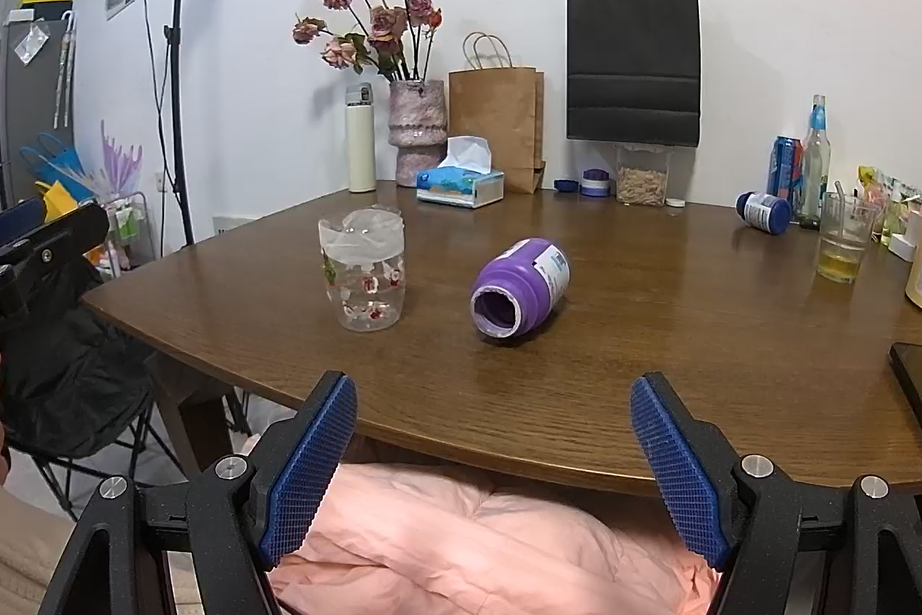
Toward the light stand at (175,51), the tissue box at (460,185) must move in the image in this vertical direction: up.
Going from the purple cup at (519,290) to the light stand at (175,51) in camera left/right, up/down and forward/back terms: 82.5 cm left, 53.1 cm up and 50.6 cm forward.
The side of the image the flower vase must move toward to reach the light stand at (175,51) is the left.
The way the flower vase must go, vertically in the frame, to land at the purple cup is down.
